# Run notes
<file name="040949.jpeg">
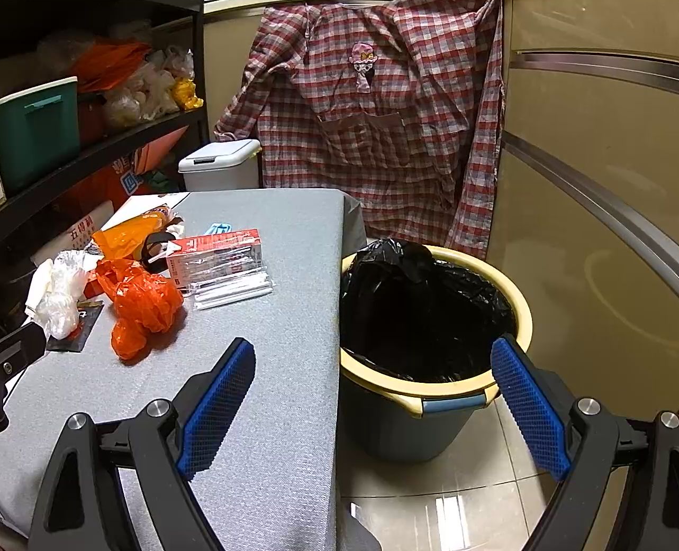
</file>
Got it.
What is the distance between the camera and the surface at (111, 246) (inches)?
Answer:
14.7 inches
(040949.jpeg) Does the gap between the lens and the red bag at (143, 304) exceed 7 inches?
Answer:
Yes
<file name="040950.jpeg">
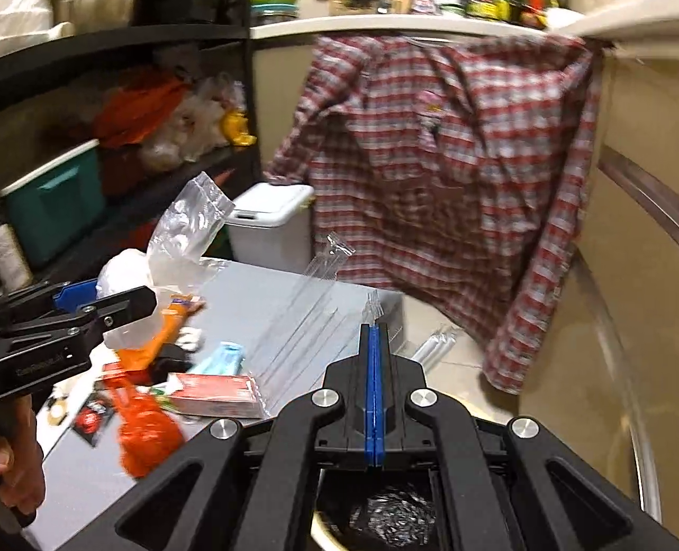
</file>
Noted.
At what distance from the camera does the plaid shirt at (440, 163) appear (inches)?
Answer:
27.4 inches
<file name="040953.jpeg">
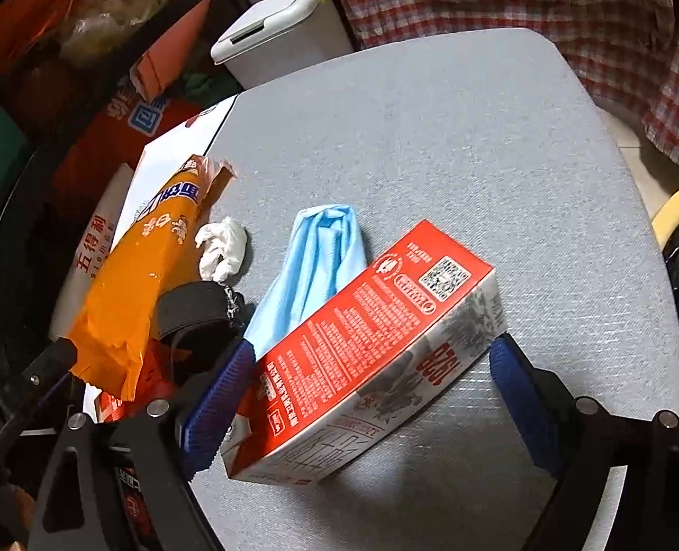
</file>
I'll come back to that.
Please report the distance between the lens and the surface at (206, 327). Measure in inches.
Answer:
6.3 inches
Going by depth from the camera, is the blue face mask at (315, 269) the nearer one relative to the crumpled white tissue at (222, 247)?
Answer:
Yes
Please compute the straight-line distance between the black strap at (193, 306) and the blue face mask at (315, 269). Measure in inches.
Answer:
2.8 inches
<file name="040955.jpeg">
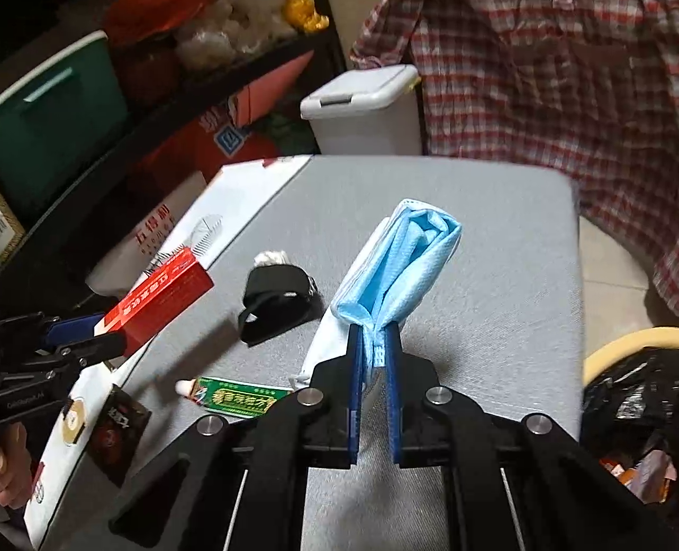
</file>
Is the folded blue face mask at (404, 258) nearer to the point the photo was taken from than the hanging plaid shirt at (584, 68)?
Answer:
Yes
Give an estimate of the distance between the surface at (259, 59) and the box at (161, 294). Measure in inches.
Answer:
19.0 inches
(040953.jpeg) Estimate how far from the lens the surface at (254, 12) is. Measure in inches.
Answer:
17.1 inches
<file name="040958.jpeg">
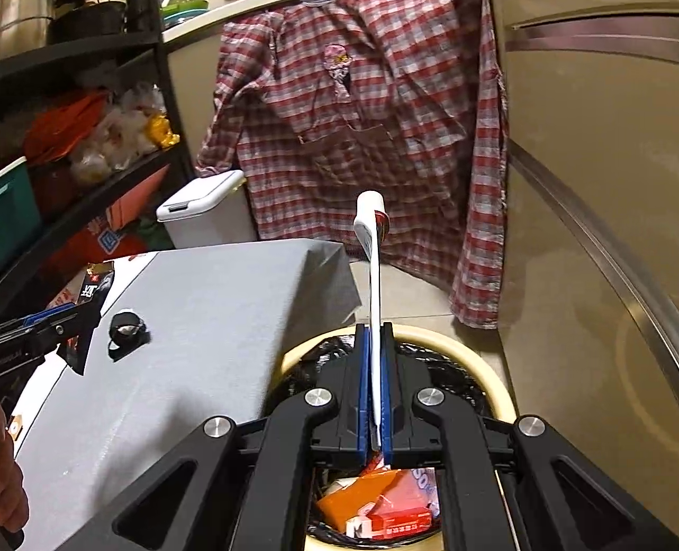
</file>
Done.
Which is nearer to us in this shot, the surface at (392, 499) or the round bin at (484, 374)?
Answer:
The round bin at (484, 374)
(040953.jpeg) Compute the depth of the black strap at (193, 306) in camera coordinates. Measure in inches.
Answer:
6.3 inches
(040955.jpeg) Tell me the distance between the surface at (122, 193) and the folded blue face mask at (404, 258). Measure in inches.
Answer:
19.9 inches
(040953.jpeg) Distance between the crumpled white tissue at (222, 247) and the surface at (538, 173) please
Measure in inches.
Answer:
7.7 inches
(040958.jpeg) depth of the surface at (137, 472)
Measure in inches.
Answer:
9.3 inches
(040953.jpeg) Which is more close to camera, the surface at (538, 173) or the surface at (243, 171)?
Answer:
The surface at (538, 173)
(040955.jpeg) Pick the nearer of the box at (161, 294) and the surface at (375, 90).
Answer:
The box at (161, 294)
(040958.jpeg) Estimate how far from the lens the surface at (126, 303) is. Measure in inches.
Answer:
18.9 inches
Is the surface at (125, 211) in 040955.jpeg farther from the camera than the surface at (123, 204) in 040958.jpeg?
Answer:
No
